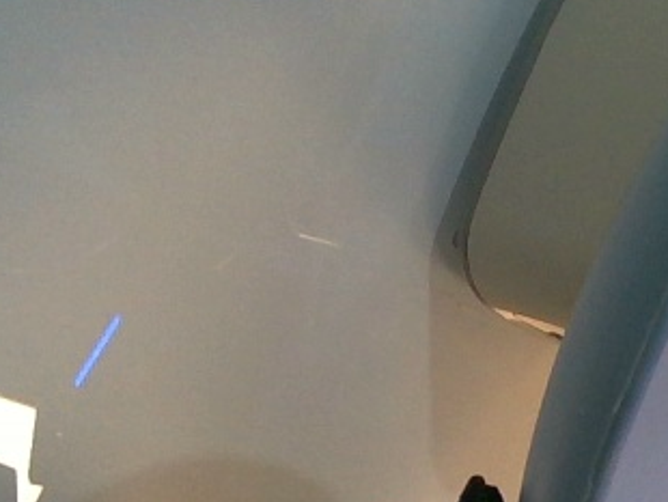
[request] What's the range from the camera to pixel (546, 67)?
[reply] It's roughly 0.436 metres from the lens.
[request] Next, the distance between pixel (117, 1) and pixel (360, 431).
[reply] Looks like 0.232 metres.
[request] If I'm looking through this camera, how far away is pixel (110, 190)?
[reply] Around 0.368 metres.
[request] How much distance separates the camera from pixel (117, 1)?
[reply] I'd estimate 0.361 metres.
